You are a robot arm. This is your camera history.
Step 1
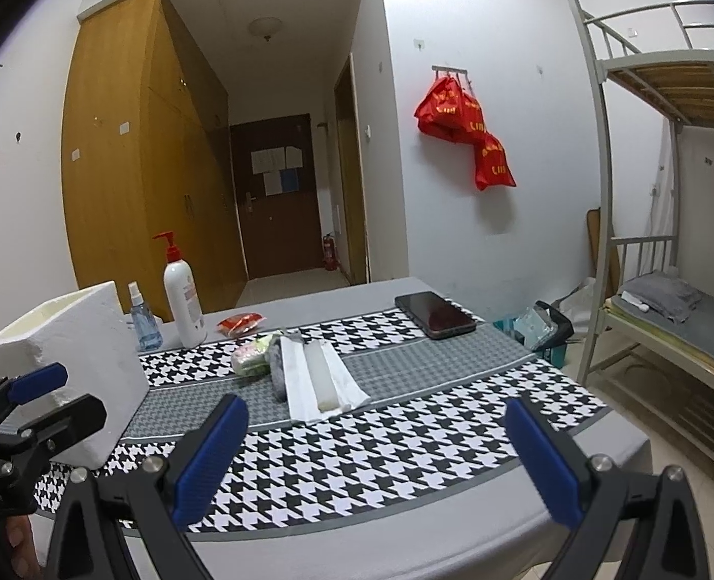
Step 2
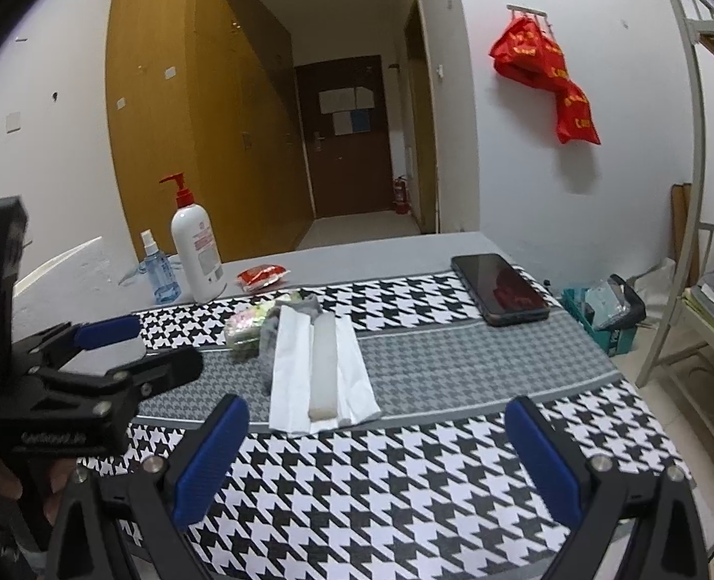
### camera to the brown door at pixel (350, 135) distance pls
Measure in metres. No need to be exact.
3.5

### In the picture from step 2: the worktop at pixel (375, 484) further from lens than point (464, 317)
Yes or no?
No

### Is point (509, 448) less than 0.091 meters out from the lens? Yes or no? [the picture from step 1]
No

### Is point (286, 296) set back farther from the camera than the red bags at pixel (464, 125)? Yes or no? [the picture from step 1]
Yes

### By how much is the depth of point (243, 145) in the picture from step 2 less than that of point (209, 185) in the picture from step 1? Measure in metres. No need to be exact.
0.7

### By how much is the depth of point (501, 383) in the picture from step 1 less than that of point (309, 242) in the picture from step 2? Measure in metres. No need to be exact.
2.8

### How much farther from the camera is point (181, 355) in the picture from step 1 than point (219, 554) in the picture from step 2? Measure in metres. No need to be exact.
0.3

